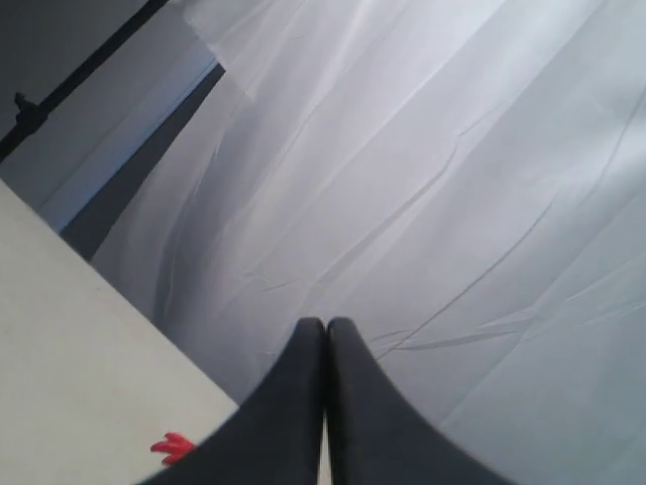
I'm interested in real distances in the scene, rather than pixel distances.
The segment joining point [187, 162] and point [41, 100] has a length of twenty-five centimetres.
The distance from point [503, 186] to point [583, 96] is nineteen centimetres.
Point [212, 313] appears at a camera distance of eighty-nine centimetres.
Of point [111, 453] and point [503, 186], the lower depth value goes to point [111, 453].
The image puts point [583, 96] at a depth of seventy-nine centimetres.
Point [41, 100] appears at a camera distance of seventy-nine centimetres.
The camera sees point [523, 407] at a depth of eighty-three centimetres.
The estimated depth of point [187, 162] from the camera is ninety-two centimetres.
